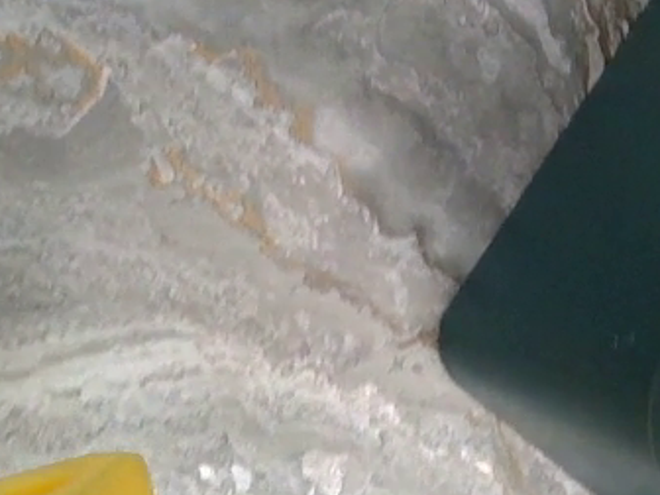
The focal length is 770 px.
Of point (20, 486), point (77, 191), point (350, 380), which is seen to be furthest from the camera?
point (350, 380)

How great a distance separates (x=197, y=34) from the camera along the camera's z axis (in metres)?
0.133

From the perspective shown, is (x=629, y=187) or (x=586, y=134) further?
(x=586, y=134)

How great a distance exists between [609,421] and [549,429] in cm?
2.5

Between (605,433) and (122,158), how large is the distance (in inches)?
3.43

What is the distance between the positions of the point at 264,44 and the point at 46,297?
0.179 feet

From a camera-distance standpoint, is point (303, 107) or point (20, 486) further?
point (303, 107)

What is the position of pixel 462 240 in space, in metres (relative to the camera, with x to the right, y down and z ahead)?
(0.027, -0.001, 0.156)

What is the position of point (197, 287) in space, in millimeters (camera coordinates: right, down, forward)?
(-22, 7, 136)

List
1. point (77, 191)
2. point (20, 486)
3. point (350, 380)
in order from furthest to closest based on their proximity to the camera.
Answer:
1. point (350, 380)
2. point (77, 191)
3. point (20, 486)

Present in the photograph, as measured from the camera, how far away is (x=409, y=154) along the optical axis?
15.0 cm

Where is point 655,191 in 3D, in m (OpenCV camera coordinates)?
(0.056, -0.010, 0.127)

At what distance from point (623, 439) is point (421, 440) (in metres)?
0.054

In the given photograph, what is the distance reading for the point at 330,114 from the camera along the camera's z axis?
0.469 ft

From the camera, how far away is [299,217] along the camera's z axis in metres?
0.142

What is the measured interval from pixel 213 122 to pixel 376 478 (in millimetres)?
74

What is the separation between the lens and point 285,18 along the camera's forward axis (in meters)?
0.138

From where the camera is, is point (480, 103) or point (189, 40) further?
point (480, 103)

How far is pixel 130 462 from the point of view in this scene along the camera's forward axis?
0.312ft

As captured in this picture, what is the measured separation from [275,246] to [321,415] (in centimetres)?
3.3

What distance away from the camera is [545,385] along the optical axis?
0.406 feet

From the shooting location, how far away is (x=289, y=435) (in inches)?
5.67

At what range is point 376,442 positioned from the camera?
0.496ft
